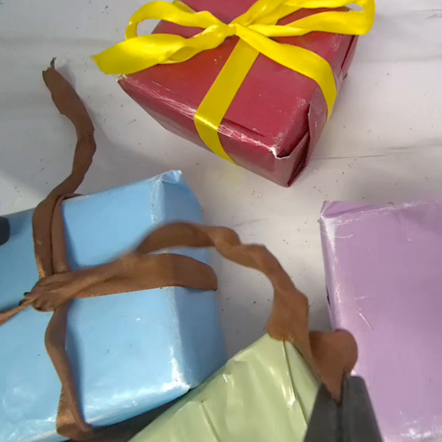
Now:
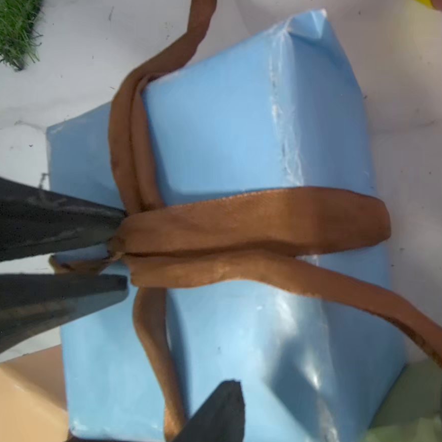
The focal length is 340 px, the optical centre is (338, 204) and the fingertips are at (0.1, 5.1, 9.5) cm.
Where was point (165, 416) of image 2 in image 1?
[58, 410]
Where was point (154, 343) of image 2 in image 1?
[60, 353]
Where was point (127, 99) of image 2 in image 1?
[50, 207]
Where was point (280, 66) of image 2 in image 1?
[156, 196]
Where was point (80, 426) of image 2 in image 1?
out of view
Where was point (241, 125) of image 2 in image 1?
[131, 225]
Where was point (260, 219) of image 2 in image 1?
[141, 270]
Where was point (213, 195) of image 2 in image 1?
[107, 263]
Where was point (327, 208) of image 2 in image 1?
[182, 265]
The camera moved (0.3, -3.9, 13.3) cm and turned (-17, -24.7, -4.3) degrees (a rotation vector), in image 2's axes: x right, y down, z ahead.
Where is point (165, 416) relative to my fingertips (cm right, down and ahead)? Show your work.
Match in image 1: (58, 410)
Lens distortion: small
Without the rotation = (58, 410) rotated by (17, 24.7, 4.3) degrees = (257, 253)
Parallax in y = 253 - 416 = -163 px
Pixels from centre = 253 - 204 = 49 px
Depth = (focal length * move down - pixels from centre * move ahead) / parallax = (340 * (-3.9) - 49 * 13.3) / (-163) = (-1326 - 651.7) / (-163) = -1977.7 / (-163) = 12.1 cm
Right of the camera ~ -6.2 cm
Down from the camera ~ 7.1 cm
From the fingertips = (right, down, depth) - fingertips = (-6.2, 7.1, 12.1) - (0.1, 5.1, 9.5) = (-6.3, 2.0, 2.6) cm
Between the fingers? no
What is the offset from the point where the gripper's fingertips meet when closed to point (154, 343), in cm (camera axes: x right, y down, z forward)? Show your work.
Match in image 1: (60, 353)
Lens distortion: small
Without the rotation = (60, 353) rotated by (17, 24.7, 4.3) degrees = (255, 215)
Parallax in y = 215 - 343 = -128 px
Pixels from centre = 215 - 204 = 11 px
Depth = (focal length * move down - pixels from centre * move ahead) / parallax = (340 * (-3.9) - 11 * 13.3) / (-128) = (-1326 - 146.3) / (-128) = -1472.3 / (-128) = 11.5 cm
Right of the camera ~ -6.2 cm
Down from the camera ~ 4.5 cm
From the fingertips = (right, down, depth) - fingertips = (-6.2, 4.5, 11.5) - (0.1, 5.1, 9.5) = (-6.3, -0.6, 2.0) cm
Between the fingers? no
